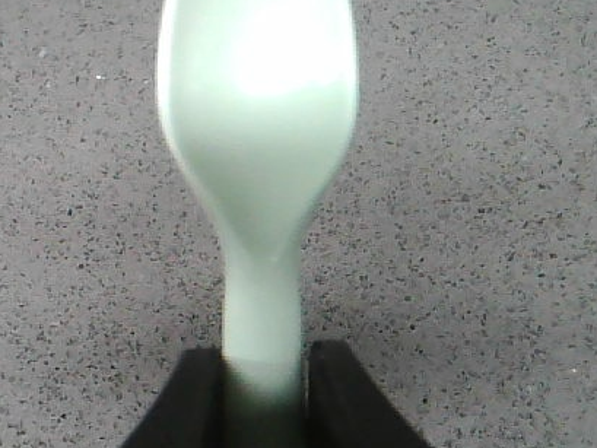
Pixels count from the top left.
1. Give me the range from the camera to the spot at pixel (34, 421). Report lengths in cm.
32.9
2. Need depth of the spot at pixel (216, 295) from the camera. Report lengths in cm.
34.3
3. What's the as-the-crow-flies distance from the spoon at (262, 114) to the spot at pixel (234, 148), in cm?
3.2
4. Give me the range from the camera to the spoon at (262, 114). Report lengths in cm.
15.9
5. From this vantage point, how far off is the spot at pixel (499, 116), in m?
0.364
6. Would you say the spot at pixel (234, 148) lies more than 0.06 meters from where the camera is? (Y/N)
Y.
